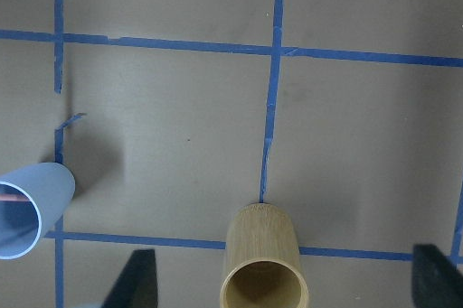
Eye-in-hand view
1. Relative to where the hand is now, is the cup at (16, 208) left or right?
left
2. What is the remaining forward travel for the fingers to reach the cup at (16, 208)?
30.1 cm
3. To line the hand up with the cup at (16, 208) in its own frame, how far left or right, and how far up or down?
left by 27.5 cm; down by 8.6 cm
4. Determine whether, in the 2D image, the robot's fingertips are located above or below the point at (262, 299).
above
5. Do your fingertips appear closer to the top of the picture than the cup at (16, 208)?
no
